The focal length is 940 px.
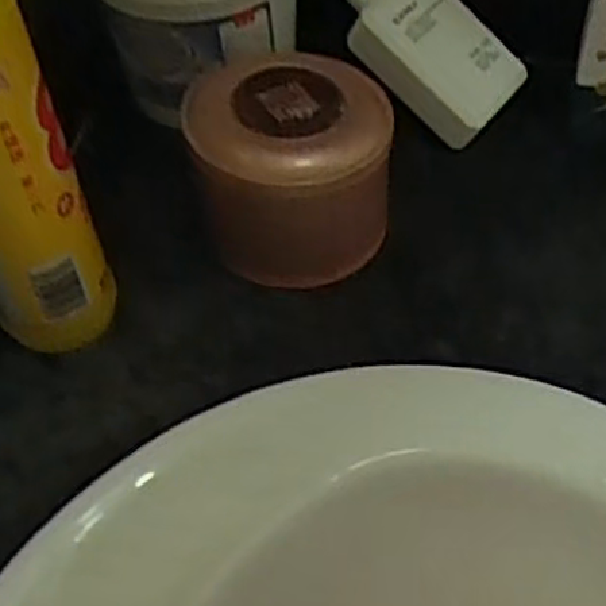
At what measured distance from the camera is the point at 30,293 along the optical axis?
44.8cm

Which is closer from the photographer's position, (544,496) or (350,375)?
(544,496)

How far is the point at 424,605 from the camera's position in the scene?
1.374ft

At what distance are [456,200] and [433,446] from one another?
177 millimetres

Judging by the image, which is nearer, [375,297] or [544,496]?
[544,496]

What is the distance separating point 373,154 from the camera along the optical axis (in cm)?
46.4

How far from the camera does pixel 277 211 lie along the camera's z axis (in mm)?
463

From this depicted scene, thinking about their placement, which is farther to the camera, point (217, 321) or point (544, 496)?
point (217, 321)

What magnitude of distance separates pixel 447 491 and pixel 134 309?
19.4 centimetres

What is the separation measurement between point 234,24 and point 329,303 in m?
0.159

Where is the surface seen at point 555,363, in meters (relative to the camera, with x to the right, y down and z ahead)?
(0.125, 0.031, 0.460)

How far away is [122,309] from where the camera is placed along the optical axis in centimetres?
50.7

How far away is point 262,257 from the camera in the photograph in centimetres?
48.8

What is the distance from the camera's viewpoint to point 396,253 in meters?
0.523

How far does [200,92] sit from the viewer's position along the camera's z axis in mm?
488

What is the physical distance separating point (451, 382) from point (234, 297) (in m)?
0.128

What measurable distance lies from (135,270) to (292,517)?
0.579ft

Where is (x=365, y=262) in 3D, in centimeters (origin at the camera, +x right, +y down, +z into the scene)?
(3.3, -2.0, 50.4)

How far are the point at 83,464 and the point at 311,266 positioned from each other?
0.494ft

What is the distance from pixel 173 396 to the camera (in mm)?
468

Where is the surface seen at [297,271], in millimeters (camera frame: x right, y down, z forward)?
(-2, -15, 495)
